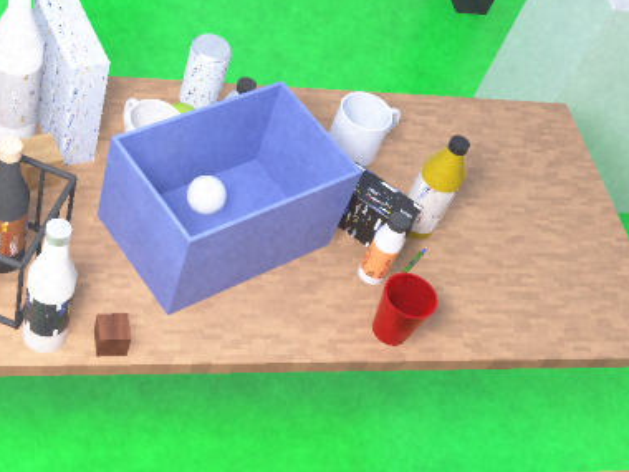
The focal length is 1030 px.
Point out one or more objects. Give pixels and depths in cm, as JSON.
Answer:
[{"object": "ball", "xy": [206, 194], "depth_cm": 152.5}, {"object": "bottle", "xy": [15, 63], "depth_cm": 142.3}, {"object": "cube", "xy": [111, 335], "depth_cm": 134.5}]

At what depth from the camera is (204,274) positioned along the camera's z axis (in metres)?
1.411

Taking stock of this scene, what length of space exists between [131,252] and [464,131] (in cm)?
69.3

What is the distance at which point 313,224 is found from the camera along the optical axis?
1512mm

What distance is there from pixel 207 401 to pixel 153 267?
71.6 centimetres

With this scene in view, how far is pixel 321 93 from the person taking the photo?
1821mm

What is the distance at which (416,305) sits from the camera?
1.517m

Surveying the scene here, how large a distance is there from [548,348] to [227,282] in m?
0.507

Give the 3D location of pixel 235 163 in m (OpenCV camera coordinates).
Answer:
(-0.126, -0.117, 1.643)

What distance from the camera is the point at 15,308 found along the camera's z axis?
1.322 m

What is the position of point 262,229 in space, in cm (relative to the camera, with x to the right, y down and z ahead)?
(-7.2, -0.9, 141.8)

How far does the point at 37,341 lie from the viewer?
1328mm

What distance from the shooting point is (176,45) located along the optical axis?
8.923 ft

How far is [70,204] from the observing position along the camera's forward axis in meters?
1.400

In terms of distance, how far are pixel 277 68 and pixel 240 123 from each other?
1242mm
